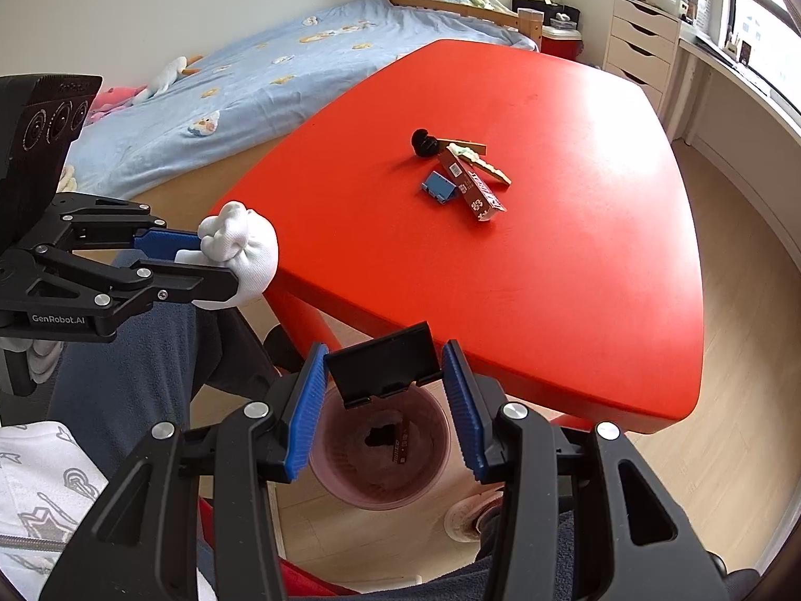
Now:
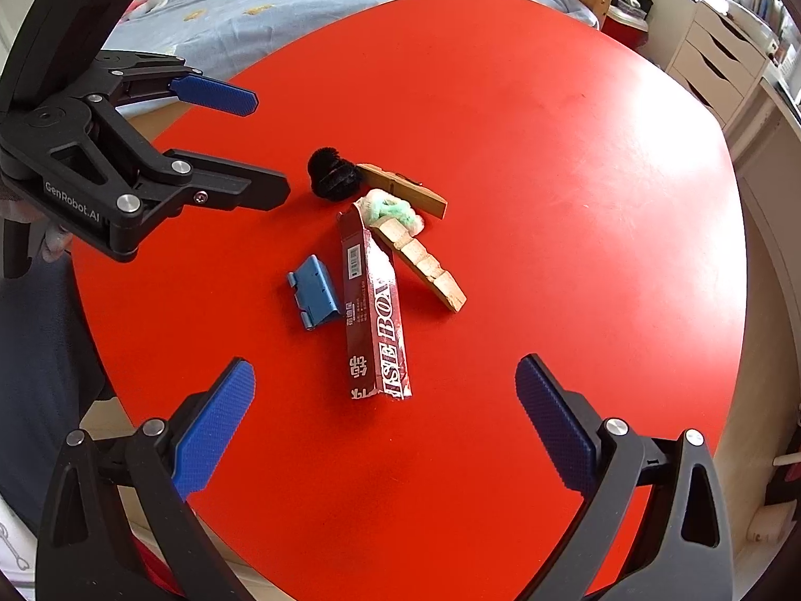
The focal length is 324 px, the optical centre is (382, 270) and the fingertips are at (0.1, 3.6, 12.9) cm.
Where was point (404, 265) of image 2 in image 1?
[478, 169]
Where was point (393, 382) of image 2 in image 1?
[497, 204]
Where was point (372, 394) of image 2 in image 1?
[490, 211]
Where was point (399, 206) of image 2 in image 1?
[465, 148]
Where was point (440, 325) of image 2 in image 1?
[505, 191]
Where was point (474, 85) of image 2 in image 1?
[472, 101]
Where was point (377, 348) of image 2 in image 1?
[484, 192]
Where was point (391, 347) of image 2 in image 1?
[489, 193]
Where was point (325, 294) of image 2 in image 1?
[448, 183]
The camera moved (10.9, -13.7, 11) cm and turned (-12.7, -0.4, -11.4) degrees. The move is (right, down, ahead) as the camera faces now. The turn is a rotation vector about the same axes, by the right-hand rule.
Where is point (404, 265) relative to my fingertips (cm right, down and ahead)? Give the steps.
In image 1: (478, 169)
Lens distortion: small
Corrected for the turn = (478, 169) rotated by (12.7, 0.4, 11.4) degrees = (517, 107)
Disparity in y = 107 - 265 = -158 px
Pixels from centre = 107 - 270 = -163 px
Depth = (focal length × move down - pixels from centre × move ahead) / disparity = (324 × (-13.7) - (-163) × 11) / (-158) = (-4438.8 - (-1793)) / (-158) = -2645.8 / (-158) = 16.7 cm
Right of the camera = (x - centre x) × depth / focal length = (404 - 382) × 16.7 / 324 = 1.1 cm
Down from the camera = (y - centre y) × depth / focal length = (265 - 270) × 16.7 / 324 = -0.3 cm
Offset = (right, down, depth) - fingertips = (1.1, -0.3, 16.7) - (0.1, 3.6, 12.9) = (1.0, -3.9, 3.8) cm
Is that point where the fingertips would close? no
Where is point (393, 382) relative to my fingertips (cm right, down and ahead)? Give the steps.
In image 1: (497, 204)
Lens distortion: small
Corrected for the turn = (497, 204) rotated by (12.7, 0.4, 11.4) degrees = (526, 151)
Disparity in y = 151 - 382 = -231 px
Pixels from centre = 151 - 270 = -119 px
Depth = (focal length × move down - pixels from centre × move ahead) / disparity = (324 × (-13.7) - (-119) × 11) / (-231) = (-4438.8 - (-1309)) / (-231) = -3129.8 / (-231) = 13.5 cm
Right of the camera ≈ 0.5 cm
Down from the camera ≈ 4.9 cm
Offset = (right, down, depth) - fingertips = (0.5, 4.9, 13.5) - (0.1, 3.6, 12.9) = (0.4, 1.3, 0.6) cm
Is that point where the fingertips would close? maybe
